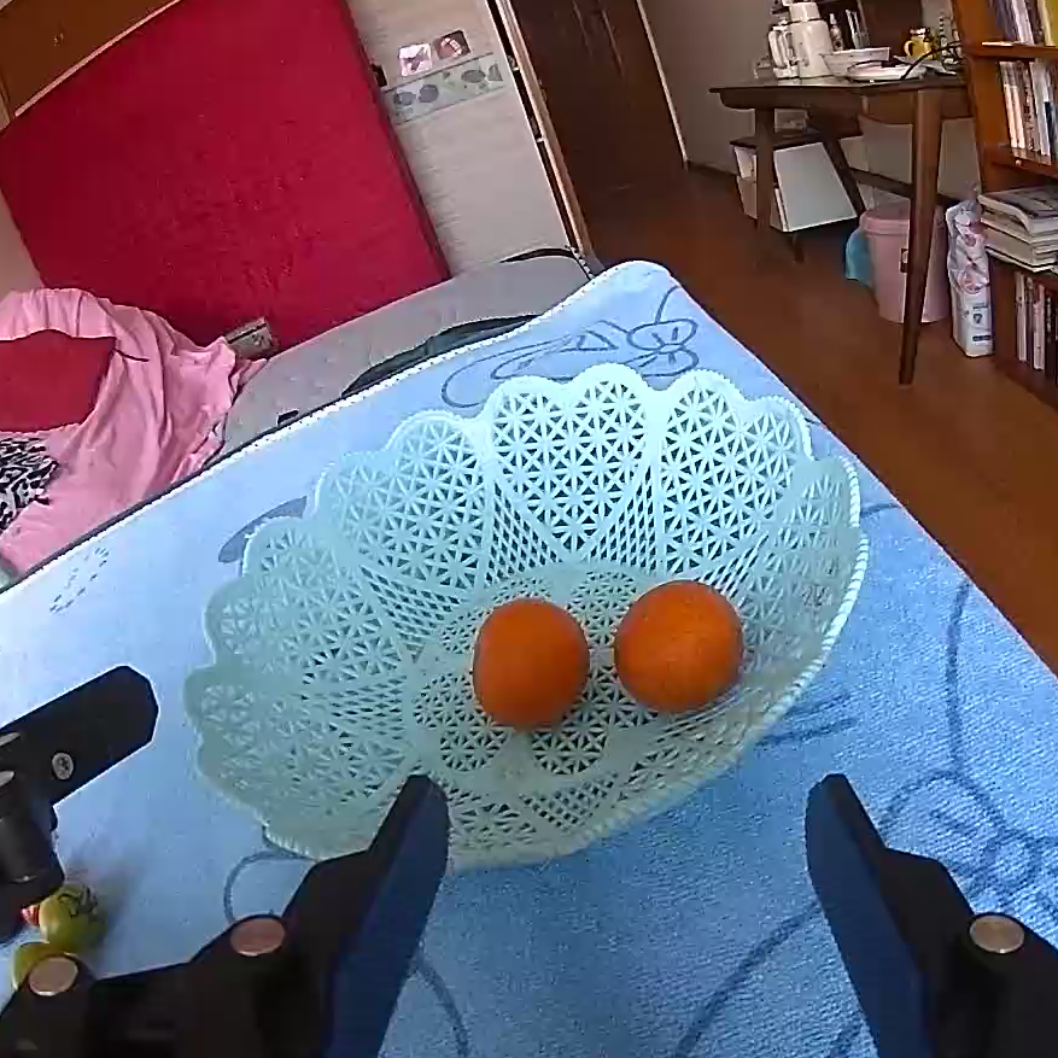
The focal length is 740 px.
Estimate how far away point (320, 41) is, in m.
2.105
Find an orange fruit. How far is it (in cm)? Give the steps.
Location: (531, 649)
Edge pixels: (530, 597), (530, 729)
Size in pixels = 729 - 597 = 132 px
Physical size: about 3.8 cm
Distance = focal length * physical size / size in pixels = 740 * 3.8 / 132 = 21.3 cm
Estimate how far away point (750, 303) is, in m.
2.335
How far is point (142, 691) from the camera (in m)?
0.143
